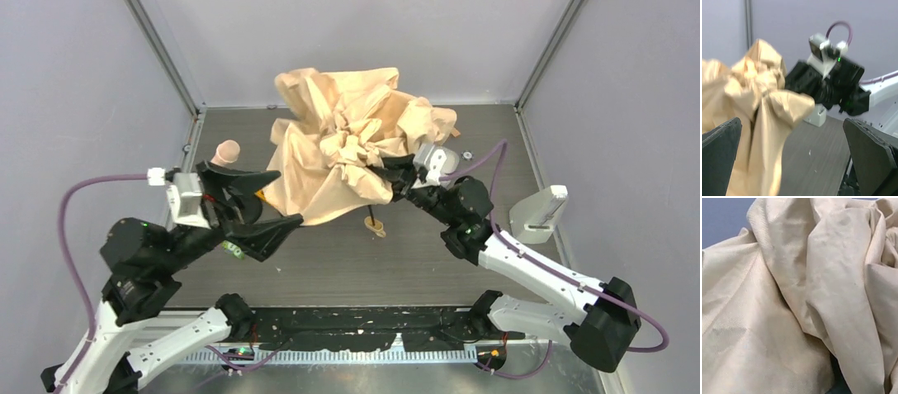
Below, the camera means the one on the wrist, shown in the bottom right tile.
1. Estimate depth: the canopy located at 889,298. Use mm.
around 92mm
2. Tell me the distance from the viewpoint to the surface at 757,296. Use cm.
around 11.4cm
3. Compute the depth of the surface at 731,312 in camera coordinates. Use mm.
around 113mm
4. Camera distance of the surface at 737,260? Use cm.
around 12.5cm
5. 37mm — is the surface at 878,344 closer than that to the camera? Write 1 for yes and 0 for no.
0
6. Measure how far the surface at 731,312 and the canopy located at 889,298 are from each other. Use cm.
around 4.9cm
